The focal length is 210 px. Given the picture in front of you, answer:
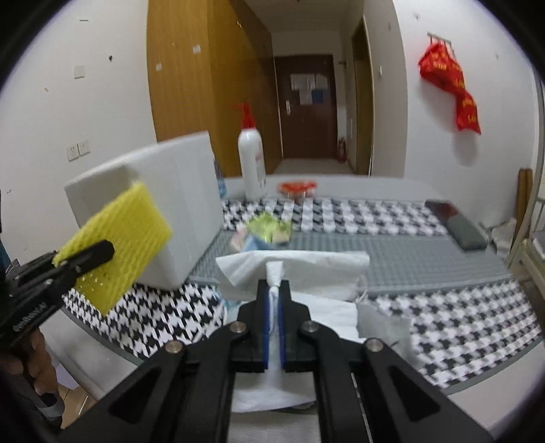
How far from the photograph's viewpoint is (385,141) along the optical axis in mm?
1391

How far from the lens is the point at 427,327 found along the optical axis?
149mm

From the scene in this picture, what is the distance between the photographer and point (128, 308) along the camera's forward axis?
0.204 m

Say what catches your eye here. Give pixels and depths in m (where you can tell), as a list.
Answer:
- checkered table [460,327]
- white tissue [292,273]: 0.121 m
- whole white pump bottle [252,167]: 0.389 m

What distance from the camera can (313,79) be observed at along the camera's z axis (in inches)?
112.60

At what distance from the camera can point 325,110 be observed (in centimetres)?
314.4

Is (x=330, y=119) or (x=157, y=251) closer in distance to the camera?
(x=157, y=251)

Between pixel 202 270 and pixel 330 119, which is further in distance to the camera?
pixel 330 119

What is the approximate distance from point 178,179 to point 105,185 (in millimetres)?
87

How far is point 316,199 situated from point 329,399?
15.31 inches

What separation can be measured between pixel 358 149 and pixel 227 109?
1824mm

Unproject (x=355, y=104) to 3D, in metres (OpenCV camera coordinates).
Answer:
(1.099, -1.704, 2.261)

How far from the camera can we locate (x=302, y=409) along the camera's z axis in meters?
0.112

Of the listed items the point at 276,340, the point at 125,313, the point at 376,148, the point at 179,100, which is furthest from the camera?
the point at 376,148

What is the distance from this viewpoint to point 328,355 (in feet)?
0.196

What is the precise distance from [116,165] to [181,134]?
4.928ft

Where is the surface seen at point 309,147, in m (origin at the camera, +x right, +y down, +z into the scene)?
(0.676, -1.548, 3.576)

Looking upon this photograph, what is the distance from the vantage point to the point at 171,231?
0.632ft
